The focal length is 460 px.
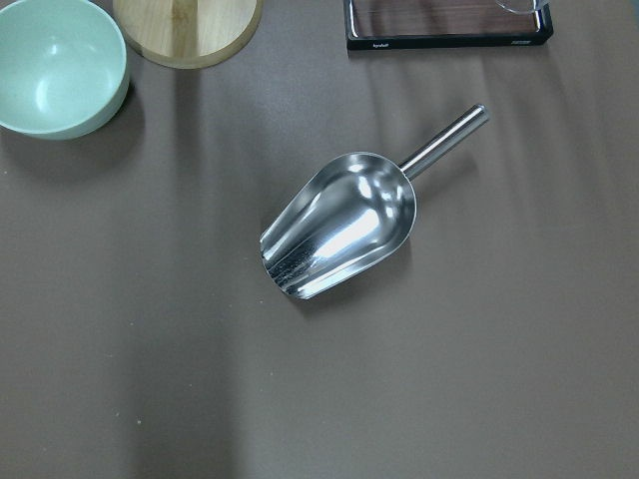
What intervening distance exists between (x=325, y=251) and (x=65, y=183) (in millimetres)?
253

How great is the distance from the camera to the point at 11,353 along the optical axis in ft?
1.311

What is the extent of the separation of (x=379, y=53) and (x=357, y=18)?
4.2 centimetres

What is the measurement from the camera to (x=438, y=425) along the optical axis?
405 millimetres

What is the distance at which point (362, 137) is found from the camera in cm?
45.8

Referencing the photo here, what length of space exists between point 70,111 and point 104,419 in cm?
28.5

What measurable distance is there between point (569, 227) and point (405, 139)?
0.180 metres

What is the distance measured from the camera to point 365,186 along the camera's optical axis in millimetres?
419

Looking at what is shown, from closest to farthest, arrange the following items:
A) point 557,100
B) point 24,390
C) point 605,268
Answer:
point 24,390 → point 605,268 → point 557,100

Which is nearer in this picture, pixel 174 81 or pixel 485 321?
pixel 485 321

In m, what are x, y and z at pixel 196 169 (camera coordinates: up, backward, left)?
(0.066, -0.442, 0.119)

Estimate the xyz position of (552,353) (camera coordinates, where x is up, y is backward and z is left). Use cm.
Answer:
(-10.6, -42.3, -21.2)

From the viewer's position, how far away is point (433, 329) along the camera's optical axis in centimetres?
42.2

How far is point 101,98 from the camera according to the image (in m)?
0.443

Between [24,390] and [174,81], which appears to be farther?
[174,81]

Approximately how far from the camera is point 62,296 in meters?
0.411

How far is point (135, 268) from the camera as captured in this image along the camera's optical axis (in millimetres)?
420
